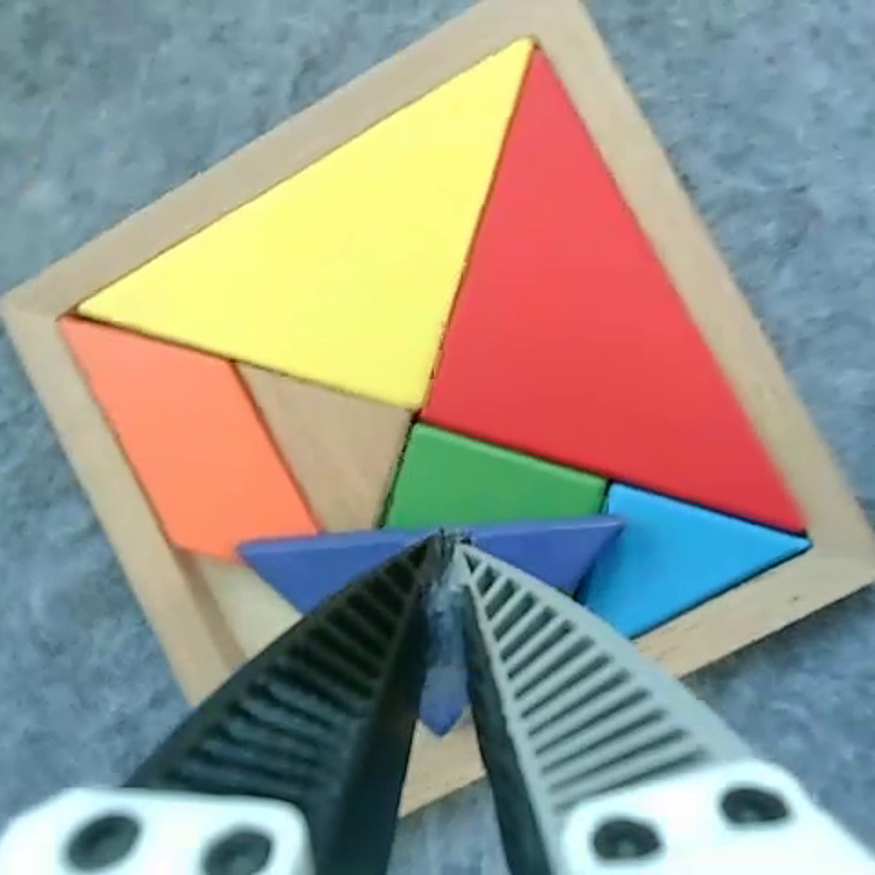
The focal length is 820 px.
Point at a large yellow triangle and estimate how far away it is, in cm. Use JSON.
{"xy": [323, 283], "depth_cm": 14.8}
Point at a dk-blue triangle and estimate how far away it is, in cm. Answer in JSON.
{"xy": [307, 569], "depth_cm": 14.5}
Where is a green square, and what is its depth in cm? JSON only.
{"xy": [452, 482], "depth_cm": 14.3}
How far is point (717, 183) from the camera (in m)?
0.15
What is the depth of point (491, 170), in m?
0.14
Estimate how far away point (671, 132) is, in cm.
15.0
